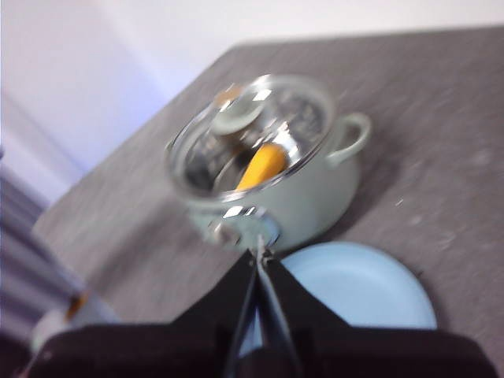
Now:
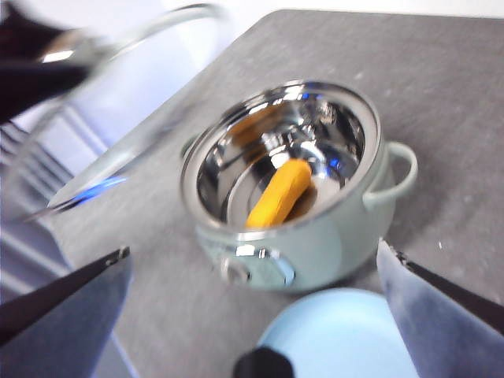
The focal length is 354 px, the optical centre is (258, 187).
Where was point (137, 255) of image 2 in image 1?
[131, 252]
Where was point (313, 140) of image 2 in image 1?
[284, 131]
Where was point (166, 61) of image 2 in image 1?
[140, 97]
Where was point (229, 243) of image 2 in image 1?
[219, 207]
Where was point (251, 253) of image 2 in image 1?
[239, 212]
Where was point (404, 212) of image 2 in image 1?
[366, 181]
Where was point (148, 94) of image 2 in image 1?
[124, 129]
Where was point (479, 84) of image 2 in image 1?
[417, 80]
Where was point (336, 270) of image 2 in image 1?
[315, 226]
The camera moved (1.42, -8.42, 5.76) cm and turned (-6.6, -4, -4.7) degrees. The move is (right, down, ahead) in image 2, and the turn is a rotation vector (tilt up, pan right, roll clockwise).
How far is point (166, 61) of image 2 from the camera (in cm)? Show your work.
Same point in image 1: (140, 97)
Lens distortion: small
With the camera's turn undone = (140, 97) rotated by (6.6, 4, 4.7) degrees = (172, 46)
Shift in y = 46 - 61 = -15 px
Pixels from centre = 46 - 187 = -141 px
Depth = (focal length × move down - pixels from centre × move ahead) / shift = (354 × (-8.42) - (-141) × 5.76) / (-15) = (-2980.68 - (-812.16)) / (-15) = -2168.52 / (-15) = 144.6 cm
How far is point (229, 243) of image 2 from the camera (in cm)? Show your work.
Same point in image 1: (219, 207)
Lens distortion: small
With the camera's turn undone = (219, 207) rotated by (6.6, 4, 4.7) degrees = (244, 164)
Shift in y = 164 - 243 = -79 px
Pixels from centre = 164 - 187 = -23 px
Depth = (focal length × move down - pixels from centre × move ahead) / shift = (354 × (-8.42) - (-23) × 5.76) / (-79) = (-2980.68 - (-132.48)) / (-79) = -2848.2 / (-79) = 36.1 cm
